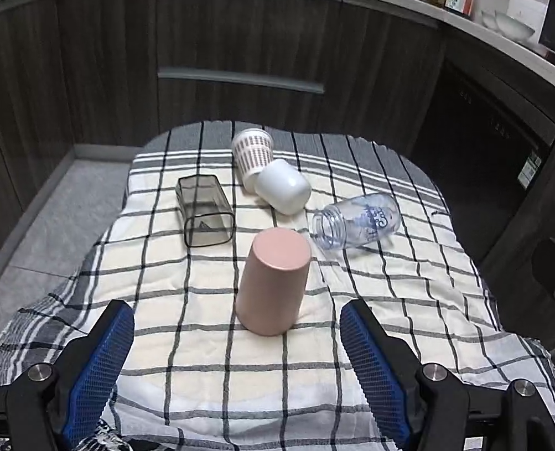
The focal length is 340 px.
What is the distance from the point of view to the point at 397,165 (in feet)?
2.289

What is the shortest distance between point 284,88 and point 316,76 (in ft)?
0.404

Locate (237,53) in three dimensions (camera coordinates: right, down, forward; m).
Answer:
(-0.125, -0.580, 1.041)

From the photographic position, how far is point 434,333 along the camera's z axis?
40.5 centimetres

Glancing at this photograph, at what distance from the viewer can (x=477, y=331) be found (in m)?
0.402

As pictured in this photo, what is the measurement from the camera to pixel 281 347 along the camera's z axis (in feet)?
1.184

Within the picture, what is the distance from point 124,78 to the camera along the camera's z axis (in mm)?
1068

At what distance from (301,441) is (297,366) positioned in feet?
0.292

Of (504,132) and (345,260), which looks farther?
(504,132)

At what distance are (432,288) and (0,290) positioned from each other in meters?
1.135

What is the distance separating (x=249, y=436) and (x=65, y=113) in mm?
1317

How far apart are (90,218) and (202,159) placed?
731 mm

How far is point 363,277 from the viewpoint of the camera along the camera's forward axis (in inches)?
18.14

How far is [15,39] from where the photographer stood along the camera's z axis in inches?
26.18

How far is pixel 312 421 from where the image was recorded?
0.318 meters

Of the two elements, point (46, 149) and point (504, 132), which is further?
point (46, 149)

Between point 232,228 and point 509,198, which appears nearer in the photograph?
point 232,228

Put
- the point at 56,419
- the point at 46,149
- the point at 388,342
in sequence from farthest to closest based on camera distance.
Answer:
the point at 46,149, the point at 388,342, the point at 56,419

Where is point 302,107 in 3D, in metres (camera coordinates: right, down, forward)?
(0.098, -0.428, 1.190)

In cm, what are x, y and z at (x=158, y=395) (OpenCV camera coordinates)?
(-11.3, 17.0, 29.3)

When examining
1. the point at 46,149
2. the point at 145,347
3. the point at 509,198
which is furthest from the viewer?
the point at 46,149

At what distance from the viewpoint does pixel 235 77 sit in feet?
3.607

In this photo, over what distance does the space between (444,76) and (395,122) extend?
10.87 inches
